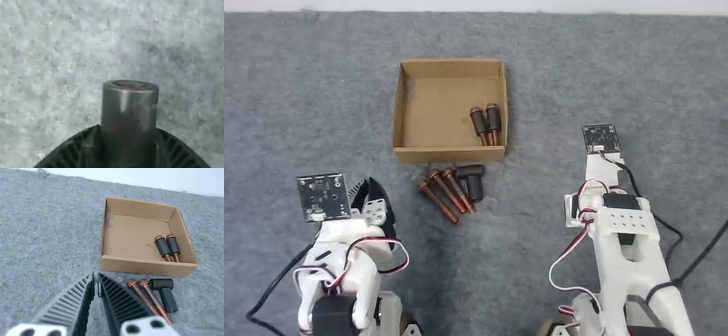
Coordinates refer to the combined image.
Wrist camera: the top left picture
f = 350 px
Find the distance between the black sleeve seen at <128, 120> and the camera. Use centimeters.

Around 11.0 cm.

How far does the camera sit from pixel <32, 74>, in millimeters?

Around 141 mm.

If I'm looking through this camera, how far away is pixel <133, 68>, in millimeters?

Around 137 mm.

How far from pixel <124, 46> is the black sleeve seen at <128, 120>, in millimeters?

Around 38 mm.

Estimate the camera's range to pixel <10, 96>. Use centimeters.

Around 14.3 cm.

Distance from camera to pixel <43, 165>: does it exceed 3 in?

Yes.

